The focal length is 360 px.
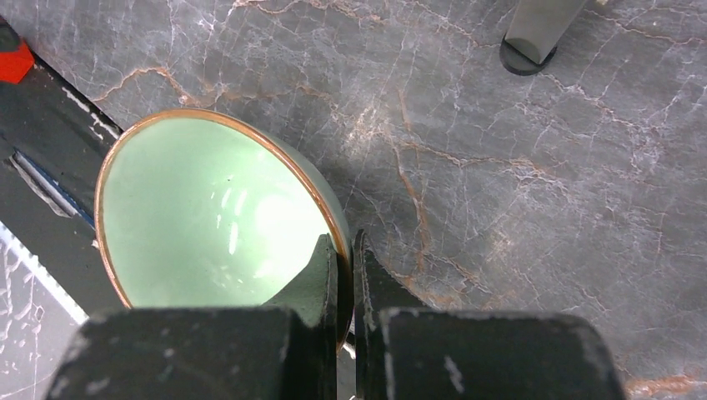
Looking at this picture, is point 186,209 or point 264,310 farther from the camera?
point 186,209

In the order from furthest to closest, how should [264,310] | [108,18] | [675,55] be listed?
1. [108,18]
2. [675,55]
3. [264,310]

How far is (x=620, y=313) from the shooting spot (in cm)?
15.8

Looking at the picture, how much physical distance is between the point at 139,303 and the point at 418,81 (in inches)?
6.70

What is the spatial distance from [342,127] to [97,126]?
175 mm

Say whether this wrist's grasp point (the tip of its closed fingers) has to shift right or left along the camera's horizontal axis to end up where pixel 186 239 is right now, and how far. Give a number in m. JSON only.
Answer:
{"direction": "left", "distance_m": 0.079}

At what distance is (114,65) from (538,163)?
26.4 cm

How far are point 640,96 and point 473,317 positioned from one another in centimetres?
17.4

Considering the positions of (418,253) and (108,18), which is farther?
(108,18)

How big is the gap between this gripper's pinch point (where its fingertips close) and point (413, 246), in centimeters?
4.8

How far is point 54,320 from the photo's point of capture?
25.6cm

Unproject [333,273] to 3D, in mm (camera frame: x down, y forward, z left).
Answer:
(20, 100, 5)

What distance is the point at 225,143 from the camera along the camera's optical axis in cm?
15.0

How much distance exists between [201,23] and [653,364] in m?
0.291

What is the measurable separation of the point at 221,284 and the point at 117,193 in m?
0.063

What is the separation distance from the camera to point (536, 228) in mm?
167

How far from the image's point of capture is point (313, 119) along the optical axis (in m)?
0.197

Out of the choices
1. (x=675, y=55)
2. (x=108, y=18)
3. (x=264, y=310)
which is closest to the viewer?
(x=264, y=310)

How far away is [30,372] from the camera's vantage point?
10.39 inches

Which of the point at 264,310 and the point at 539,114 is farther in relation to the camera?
the point at 539,114

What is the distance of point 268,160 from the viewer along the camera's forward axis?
0.159m

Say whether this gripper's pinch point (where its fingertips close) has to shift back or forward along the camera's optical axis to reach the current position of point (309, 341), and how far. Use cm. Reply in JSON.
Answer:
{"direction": "back", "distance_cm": 10.5}

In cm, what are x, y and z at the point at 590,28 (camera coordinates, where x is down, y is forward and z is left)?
(-7.6, 15.8, -10.6)

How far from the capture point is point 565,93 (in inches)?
6.35

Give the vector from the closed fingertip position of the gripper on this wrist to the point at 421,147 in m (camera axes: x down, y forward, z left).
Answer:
(-0.044, 0.031, -0.037)

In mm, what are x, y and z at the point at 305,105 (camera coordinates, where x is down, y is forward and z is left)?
(-53, 198, 25)

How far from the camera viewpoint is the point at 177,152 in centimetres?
15.2
